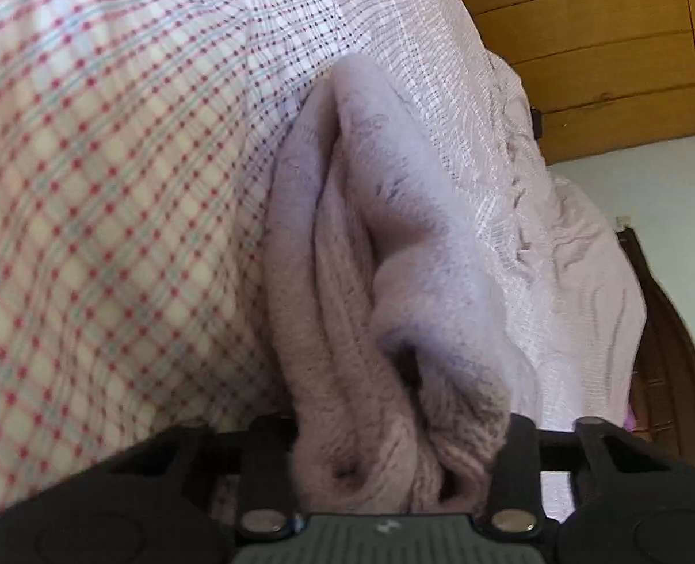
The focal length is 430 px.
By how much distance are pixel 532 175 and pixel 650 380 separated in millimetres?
1032

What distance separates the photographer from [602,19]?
2.021 metres

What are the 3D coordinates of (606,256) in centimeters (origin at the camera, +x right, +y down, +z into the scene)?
(91.7, -10.3, 132.7)

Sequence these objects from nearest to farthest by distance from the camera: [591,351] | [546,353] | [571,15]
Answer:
[546,353] → [591,351] → [571,15]

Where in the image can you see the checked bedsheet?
(67, 199)

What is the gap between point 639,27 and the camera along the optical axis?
194.1 cm

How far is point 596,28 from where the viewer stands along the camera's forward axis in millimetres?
2073

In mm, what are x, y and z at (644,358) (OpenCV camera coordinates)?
(1275, 317, 1501)

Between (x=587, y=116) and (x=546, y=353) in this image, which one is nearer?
(x=546, y=353)

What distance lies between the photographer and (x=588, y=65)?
2268 millimetres

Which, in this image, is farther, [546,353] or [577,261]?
[577,261]

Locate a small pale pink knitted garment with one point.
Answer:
[377, 296]

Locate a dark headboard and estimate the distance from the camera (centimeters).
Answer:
[671,354], 143.1 centimeters

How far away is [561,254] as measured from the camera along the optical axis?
4.284ft

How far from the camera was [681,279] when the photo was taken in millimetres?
1700

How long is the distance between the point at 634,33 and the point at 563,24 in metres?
0.504

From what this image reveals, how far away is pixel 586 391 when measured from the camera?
104.2 centimetres

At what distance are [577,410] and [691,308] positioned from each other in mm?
1324

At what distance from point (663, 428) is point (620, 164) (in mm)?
1957

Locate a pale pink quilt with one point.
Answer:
(527, 187)

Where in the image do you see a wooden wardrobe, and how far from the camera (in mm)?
[613, 38], 2072 mm

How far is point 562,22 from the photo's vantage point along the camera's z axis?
2141 mm
